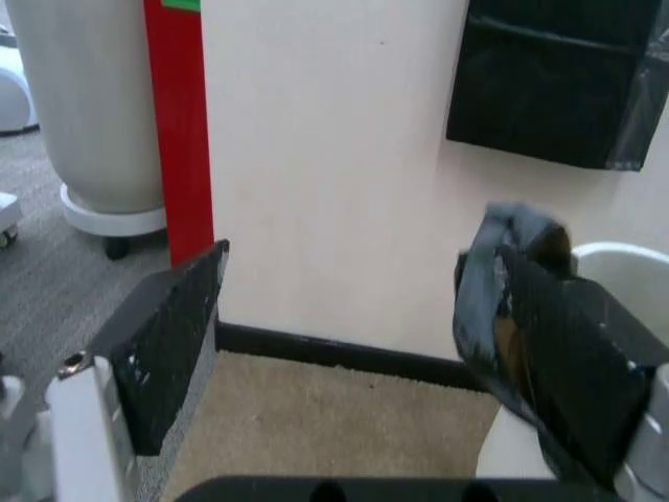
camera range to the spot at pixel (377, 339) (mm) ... 724
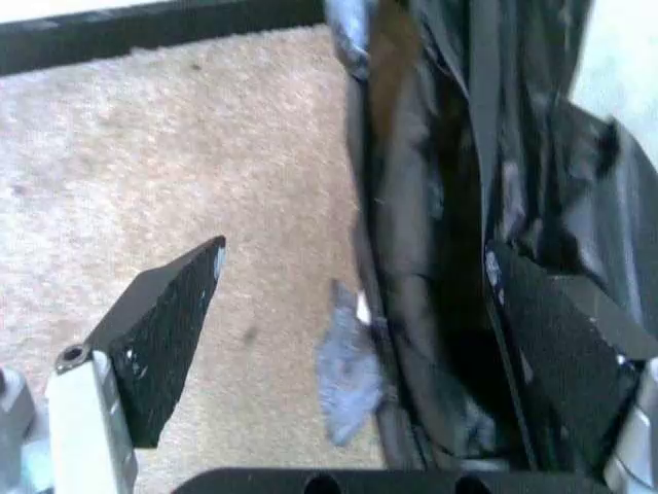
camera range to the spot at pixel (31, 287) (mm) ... 374
